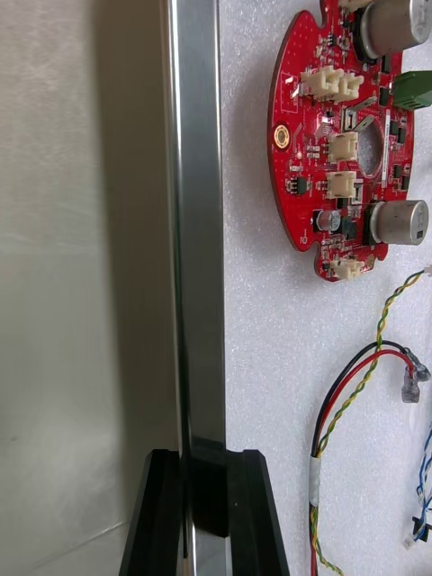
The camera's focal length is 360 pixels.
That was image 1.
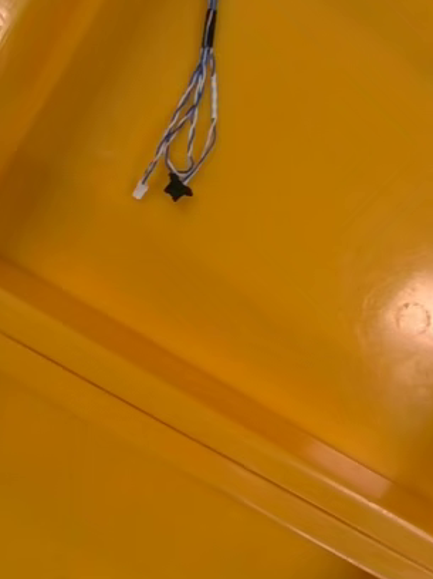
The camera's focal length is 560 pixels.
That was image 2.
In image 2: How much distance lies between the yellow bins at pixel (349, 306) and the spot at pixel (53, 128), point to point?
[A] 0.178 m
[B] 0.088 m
[A]
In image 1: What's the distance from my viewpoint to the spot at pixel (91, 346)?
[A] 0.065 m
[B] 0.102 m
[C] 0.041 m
[B]
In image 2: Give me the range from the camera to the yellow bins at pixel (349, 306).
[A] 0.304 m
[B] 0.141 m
[A]
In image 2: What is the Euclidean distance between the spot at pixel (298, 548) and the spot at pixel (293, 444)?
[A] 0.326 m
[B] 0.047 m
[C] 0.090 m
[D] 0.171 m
[C]
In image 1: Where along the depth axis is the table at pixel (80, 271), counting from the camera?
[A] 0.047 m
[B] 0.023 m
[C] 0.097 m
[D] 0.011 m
[C]
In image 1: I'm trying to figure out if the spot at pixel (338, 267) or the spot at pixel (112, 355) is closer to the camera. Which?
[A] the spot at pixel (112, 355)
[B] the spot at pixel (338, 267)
[A]
